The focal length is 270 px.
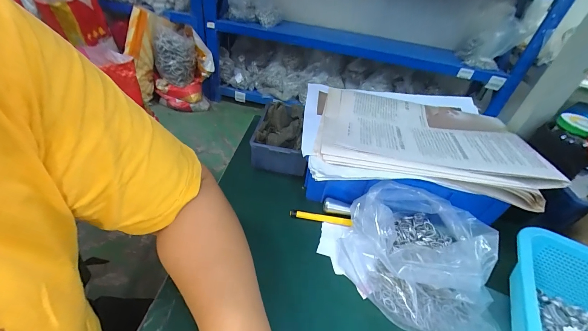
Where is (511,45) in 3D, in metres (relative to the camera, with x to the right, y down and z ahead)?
(1.032, -0.568, 1.280)

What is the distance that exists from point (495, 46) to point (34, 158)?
1.687 meters

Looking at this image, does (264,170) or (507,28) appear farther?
(507,28)

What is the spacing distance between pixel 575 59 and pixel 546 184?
0.517 ft

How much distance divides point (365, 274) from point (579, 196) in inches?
13.27

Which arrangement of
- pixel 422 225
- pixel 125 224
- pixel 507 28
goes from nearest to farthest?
pixel 125 224 < pixel 422 225 < pixel 507 28

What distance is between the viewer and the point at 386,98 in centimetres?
44.4

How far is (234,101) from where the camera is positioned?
8.202 feet

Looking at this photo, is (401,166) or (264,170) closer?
(401,166)

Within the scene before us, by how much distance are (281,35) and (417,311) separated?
281.6 cm

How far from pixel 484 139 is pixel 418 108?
10.6cm

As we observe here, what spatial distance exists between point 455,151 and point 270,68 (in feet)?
7.208

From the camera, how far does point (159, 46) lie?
2.217m

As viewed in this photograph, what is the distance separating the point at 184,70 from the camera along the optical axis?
7.879 feet

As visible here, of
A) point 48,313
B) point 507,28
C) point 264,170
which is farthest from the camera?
point 507,28

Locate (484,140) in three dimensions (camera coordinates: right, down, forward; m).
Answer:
(0.256, -0.034, 0.363)

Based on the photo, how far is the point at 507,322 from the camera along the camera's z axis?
0.982 feet

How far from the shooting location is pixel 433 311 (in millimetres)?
294

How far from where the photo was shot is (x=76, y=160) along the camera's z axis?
0.564 feet

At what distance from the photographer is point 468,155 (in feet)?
1.094

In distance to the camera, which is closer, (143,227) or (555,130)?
(143,227)

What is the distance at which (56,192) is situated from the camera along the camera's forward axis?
6.84 inches

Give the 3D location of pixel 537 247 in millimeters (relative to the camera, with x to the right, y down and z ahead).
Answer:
(281, 94, 311)
